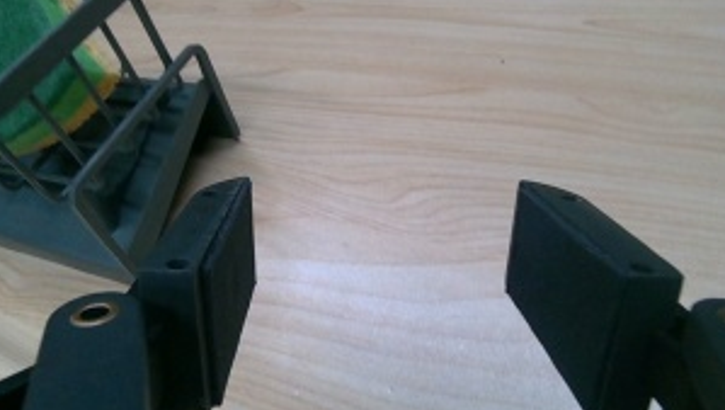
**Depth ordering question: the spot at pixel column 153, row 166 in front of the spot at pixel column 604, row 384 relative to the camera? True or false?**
false

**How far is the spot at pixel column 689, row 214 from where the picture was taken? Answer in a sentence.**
Looking through the camera, the spot at pixel column 689, row 214 is about 20 cm away.

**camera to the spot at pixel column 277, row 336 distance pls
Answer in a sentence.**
From the viewpoint of this photo, the spot at pixel column 277, row 336 is 20 cm away.

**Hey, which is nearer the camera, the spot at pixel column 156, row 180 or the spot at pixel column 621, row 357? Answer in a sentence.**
The spot at pixel column 156, row 180 and the spot at pixel column 621, row 357 differ in depth, and the closer of them is the spot at pixel column 621, row 357.

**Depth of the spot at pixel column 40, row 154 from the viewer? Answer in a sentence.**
The distance between the lens and the spot at pixel column 40, row 154 is 22 cm.

